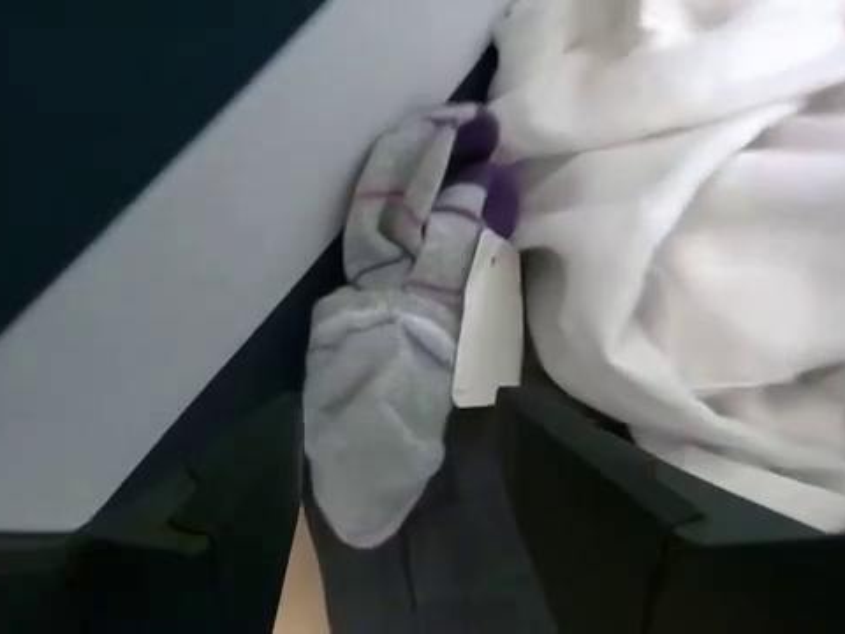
Can you tell me whether the dark grey garment at (442, 582) is more than 10 centimetres from the gripper's fingertips in a straight line?

No.

What 3D move in camera directions (left/right, up/down, forward/back) takes the paper tag at (490, 344) to the position of the dark grey garment at (442, 582)? Report lengths in cm. No need to be exact. Positive means right and down and forward.

[-1, +7, +0]

